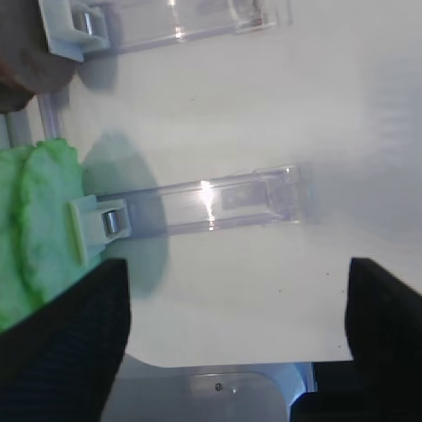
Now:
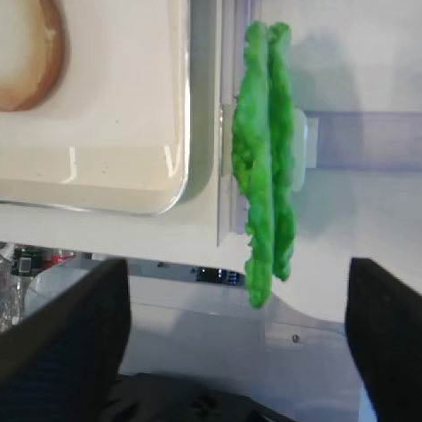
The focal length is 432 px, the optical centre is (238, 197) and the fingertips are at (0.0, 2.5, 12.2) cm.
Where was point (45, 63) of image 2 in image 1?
out of view
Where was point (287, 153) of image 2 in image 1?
[24, 248]
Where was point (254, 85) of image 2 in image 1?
out of view
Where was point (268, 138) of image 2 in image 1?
[5, 239]
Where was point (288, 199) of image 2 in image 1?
[37, 283]
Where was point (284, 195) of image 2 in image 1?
[31, 282]
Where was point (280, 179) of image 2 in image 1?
[23, 269]
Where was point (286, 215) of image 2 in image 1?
[39, 295]
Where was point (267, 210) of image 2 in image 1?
out of view
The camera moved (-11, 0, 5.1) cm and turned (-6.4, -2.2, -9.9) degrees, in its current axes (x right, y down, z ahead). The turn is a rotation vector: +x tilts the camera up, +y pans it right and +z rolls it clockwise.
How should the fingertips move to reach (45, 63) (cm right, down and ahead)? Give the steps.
Match in image 1: out of view, so can't triangulate
Depth ~ 27.0 cm
Right of the camera ~ -11.9 cm
Down from the camera ~ -8.2 cm
Offset = (right, down, depth) - fingertips = (-11.9, -8.2, 27.0) - (0.0, 2.5, 12.2) = (-11.9, -10.7, 14.8) cm
Between the fingers? no
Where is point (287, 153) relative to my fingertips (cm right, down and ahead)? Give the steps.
Match in image 1: (24, 248)
Lens distortion: small
With the camera's turn undone = (24, 248) rotated by (6.4, 2.2, 9.9) degrees = (43, 164)
Parallax in x = 43 - 287 = -244 px
Pixels from centre = 43 - 238 = -195 px
Depth = (focal length * move right - pixels from centre * move ahead) / parallax = (432 * (-11) - (-195) * 5.1) / (-244) = (-4752 - (-994.5)) / (-244) = -3757.5 / (-244) = 15.4 cm
Right of the camera = (x - centre x) * depth / focal length = (287 - 238) * 15.4 / 432 = 1.7 cm
Down from the camera = (y - centre y) * depth / focal length = (153 - 197) * 15.4 / 432 = -1.6 cm
Offset = (right, down, depth) - fingertips = (1.7, -1.6, 15.4) - (0.0, 2.5, 12.2) = (1.7, -4.1, 3.2) cm
Between the fingers? no
